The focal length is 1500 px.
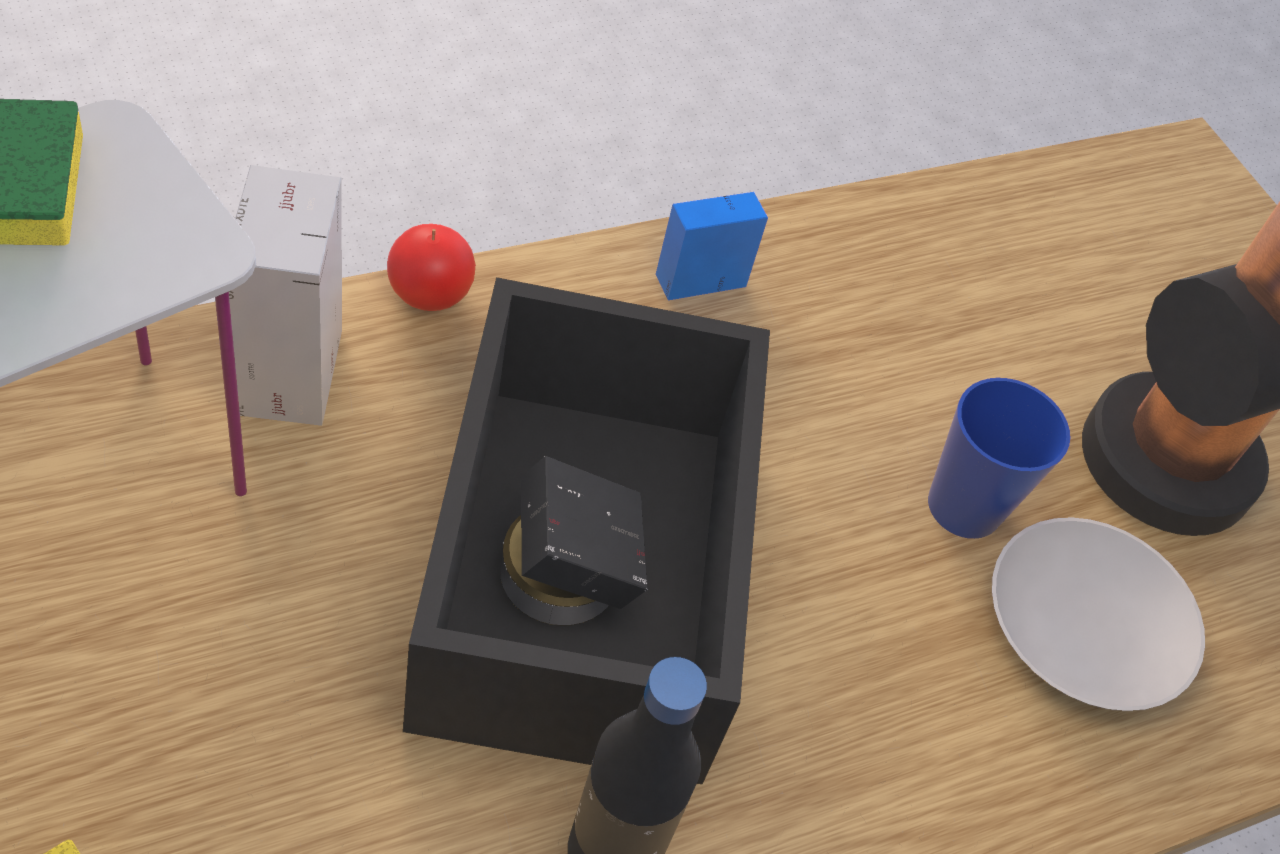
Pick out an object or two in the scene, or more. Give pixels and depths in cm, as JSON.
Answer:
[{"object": "box", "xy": [289, 295], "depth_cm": 99.7}, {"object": "bowl", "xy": [1098, 614], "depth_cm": 111.4}]

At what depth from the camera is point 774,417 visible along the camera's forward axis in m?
1.184

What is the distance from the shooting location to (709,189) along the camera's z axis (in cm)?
265.9

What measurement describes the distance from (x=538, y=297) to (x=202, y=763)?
1.261 feet

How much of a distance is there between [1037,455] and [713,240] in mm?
304

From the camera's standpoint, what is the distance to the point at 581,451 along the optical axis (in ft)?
3.710

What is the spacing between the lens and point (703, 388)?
1115 mm

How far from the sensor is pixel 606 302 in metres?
1.067

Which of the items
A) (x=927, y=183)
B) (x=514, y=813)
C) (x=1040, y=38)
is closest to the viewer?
(x=514, y=813)

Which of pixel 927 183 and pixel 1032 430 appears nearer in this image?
pixel 1032 430

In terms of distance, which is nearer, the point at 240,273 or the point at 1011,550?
the point at 240,273

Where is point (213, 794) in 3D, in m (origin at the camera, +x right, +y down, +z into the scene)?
(-0.266, 0.229, 0.932)

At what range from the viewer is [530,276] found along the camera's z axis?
1233mm

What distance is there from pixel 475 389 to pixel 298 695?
0.232m

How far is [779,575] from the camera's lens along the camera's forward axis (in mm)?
1095

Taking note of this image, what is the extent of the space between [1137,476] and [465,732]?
55.8 cm

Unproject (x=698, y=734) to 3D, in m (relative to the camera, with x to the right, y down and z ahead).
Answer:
(0.036, 0.191, 0.931)

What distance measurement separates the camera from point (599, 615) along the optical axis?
3.438ft
